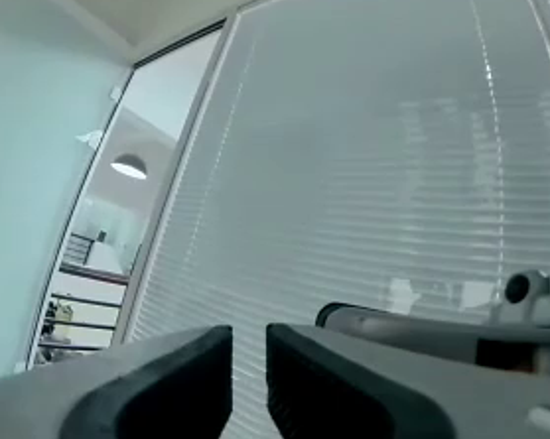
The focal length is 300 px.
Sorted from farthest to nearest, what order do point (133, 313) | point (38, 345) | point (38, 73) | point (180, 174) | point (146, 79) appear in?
1. point (146, 79)
2. point (38, 345)
3. point (38, 73)
4. point (180, 174)
5. point (133, 313)

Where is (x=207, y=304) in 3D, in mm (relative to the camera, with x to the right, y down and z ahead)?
(-179, 232, 786)

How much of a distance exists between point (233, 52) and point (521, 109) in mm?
1031

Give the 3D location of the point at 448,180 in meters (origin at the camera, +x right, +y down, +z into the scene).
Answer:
(0.359, -0.075, 0.570)

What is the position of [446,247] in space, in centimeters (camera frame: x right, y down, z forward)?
(33.1, 5.8, 54.1)

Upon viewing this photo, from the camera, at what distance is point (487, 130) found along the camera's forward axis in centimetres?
54.9

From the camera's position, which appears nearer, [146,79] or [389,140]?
[389,140]

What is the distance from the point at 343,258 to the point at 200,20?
4.801 ft

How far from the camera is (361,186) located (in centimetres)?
66.8

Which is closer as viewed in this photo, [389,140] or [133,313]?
[389,140]

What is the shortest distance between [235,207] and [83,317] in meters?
1.986

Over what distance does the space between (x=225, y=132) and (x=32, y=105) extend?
1.188 meters

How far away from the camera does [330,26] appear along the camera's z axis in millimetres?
871

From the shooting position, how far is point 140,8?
66.82 inches

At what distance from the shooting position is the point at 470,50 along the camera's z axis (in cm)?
60.5

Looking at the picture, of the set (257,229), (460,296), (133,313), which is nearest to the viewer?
(460,296)

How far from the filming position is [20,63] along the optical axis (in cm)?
111.9

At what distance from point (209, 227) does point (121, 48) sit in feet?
5.137

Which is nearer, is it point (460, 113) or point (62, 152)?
point (460, 113)

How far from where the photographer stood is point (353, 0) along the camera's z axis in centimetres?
85.0

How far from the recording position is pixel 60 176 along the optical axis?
1.411 m

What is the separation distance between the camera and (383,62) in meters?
0.726

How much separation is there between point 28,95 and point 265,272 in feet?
5.122
